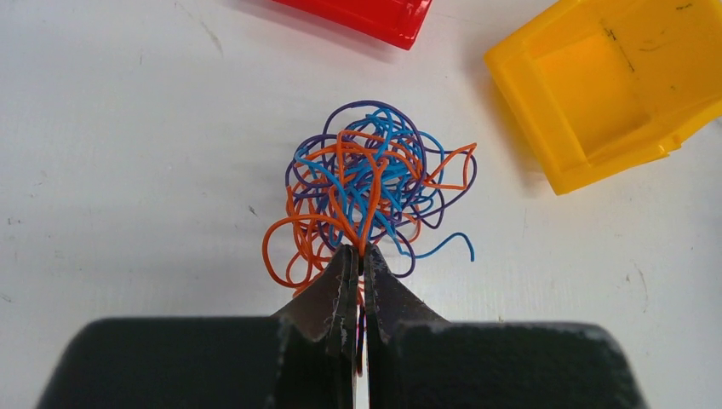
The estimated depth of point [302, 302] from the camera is 8.8 cm.
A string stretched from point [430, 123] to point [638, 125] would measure 20.8 cm.
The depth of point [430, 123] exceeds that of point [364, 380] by 4.9 cm.
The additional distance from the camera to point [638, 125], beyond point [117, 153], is 10.9 cm.
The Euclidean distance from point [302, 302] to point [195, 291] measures 15.8 cm.
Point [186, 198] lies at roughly 22.7 cm from the camera.
